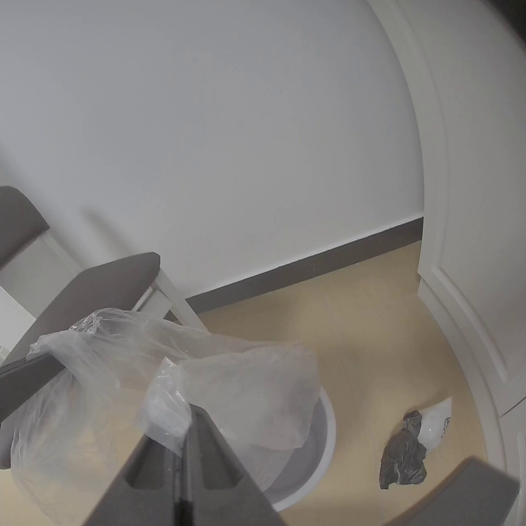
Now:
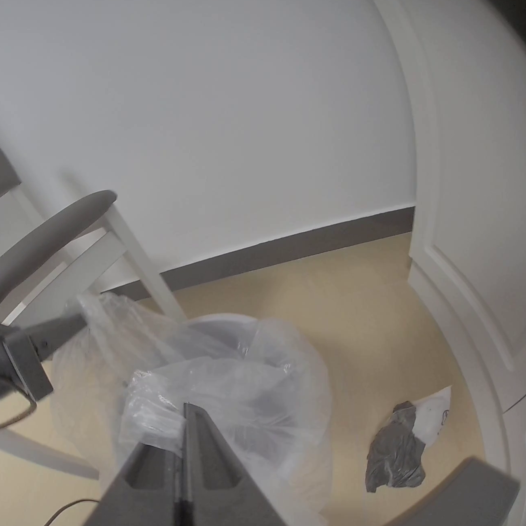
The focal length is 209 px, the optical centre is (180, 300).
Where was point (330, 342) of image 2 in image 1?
[347, 359]
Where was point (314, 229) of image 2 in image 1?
[328, 249]
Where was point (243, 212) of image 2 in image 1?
[261, 240]
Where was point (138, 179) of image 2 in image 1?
[160, 216]
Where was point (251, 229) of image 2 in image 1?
[270, 254]
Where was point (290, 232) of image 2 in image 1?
[305, 254]
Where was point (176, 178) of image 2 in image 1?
[197, 214]
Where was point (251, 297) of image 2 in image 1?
[274, 318]
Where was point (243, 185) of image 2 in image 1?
[260, 215]
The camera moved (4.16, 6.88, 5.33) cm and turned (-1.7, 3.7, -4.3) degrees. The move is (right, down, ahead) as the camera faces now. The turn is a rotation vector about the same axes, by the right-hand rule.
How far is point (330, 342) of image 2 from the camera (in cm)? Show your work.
Same point in image 1: (347, 359)
Lens distortion: too large to triangulate
Estimated depth: about 39.4 cm
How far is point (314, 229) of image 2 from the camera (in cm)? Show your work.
Same point in image 1: (328, 249)
Lens distortion: too large to triangulate
Estimated depth: about 54.3 cm
